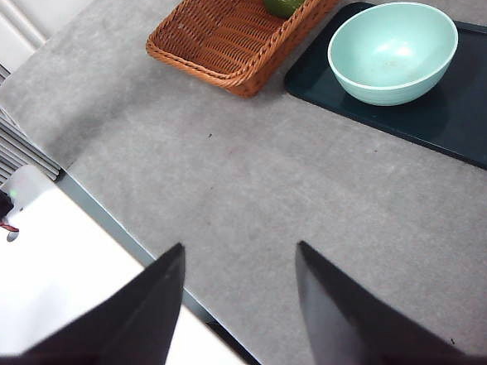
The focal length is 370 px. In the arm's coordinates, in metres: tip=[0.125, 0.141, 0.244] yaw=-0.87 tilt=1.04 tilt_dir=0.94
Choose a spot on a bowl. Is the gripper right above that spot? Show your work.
Bowl: pixel (391, 52)
Going straight down, the gripper lands at: (345, 361)
Gap right in the picture ≈ 0.101 m
Gap up in the picture ≈ 0.303 m
Picture right, in the arm's axes = (cos(yaw), sin(yaw)) = (cos(-0.87), sin(-0.87)) = (0.645, -0.764)
Picture up, in the arm's axes = (-sin(yaw), cos(yaw)) = (0.764, 0.645)
Move = gap right · picture right + gap up · picture up = 0.101 · (0.645, -0.764) + 0.303 · (0.764, 0.645) = (0.297, 0.118) m
Target = tip + move = (0.125, 0.141) + (0.297, 0.118) = (0.422, 0.259) m
Length of the move = √(0.297² + 0.118²) = 0.320 m
Lined up (within 0.02 m)? 0.320 ≥ 0.02, so no
